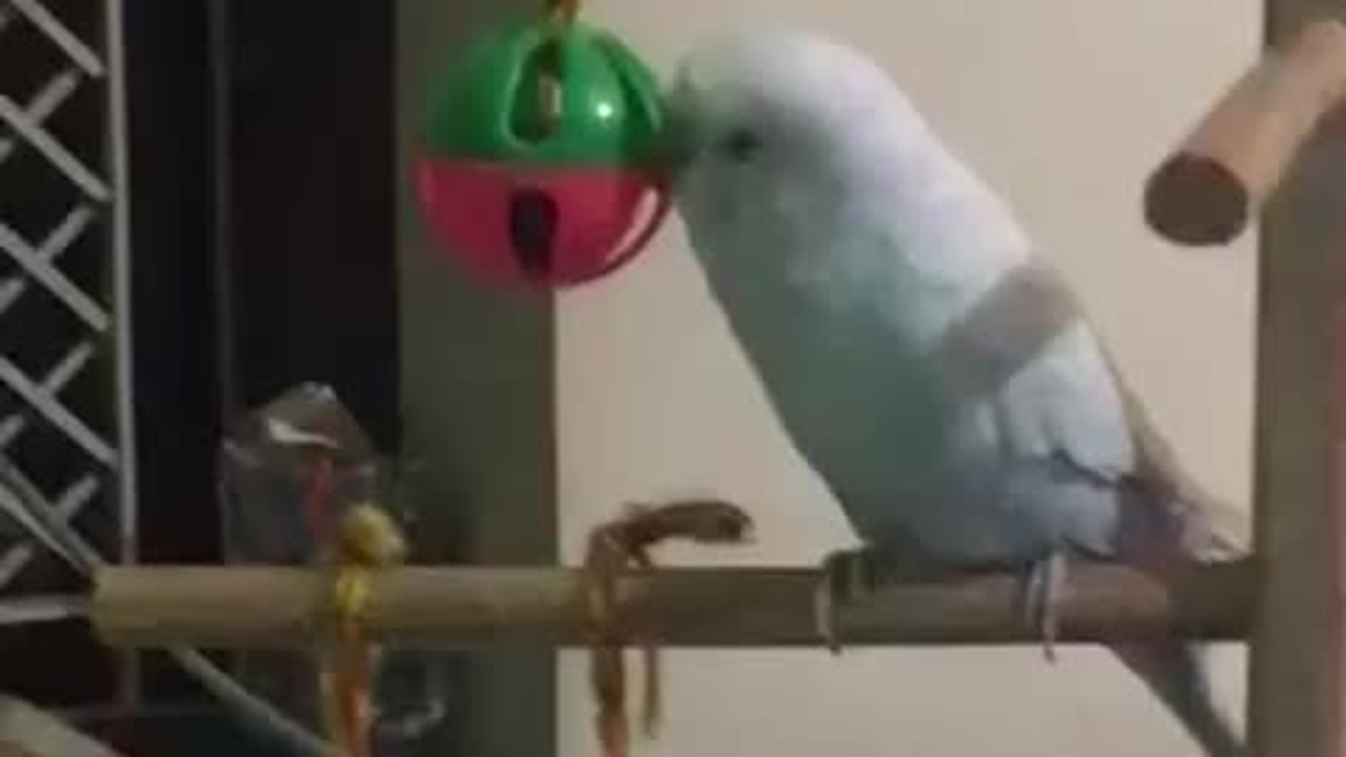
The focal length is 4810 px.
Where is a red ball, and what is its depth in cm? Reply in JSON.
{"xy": [539, 217], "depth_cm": 76.2}
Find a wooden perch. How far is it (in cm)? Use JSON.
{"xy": [657, 607], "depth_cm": 78.1}
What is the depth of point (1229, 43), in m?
1.002
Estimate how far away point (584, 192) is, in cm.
76.4
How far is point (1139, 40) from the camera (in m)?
0.997
